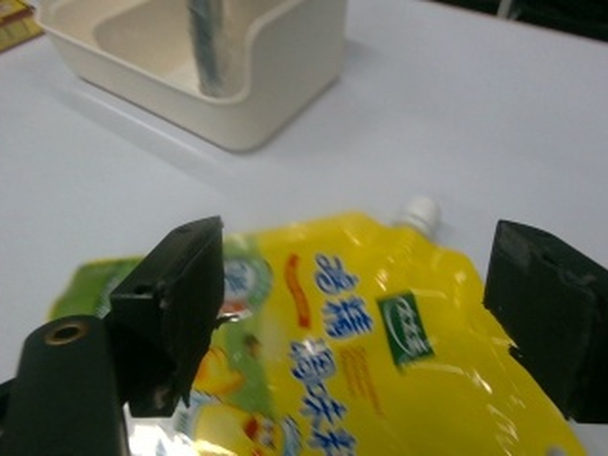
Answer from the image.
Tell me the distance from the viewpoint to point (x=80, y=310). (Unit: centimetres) 18.7 centimetres
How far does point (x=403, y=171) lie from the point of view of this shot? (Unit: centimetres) 27.3 centimetres
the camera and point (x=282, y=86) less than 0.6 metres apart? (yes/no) yes
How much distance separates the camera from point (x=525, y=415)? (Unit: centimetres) 16.2 centimetres
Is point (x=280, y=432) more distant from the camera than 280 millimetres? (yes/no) no
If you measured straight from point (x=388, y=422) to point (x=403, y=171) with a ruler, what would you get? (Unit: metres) 0.159 metres
